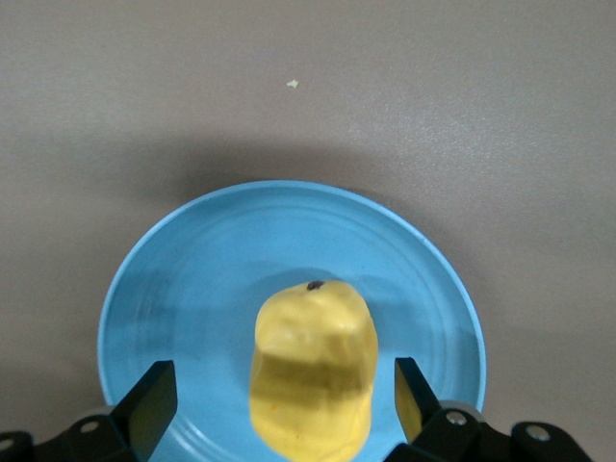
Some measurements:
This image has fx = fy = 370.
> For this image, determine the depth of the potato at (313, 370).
The range from the camera to the potato at (313, 370) is 6.1 inches.
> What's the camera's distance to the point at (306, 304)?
From the viewpoint of this photo, the point at (306, 304) is 6.3 inches away.
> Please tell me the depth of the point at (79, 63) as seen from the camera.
The distance from the camera to the point at (79, 63) comes out to 7.4 inches.
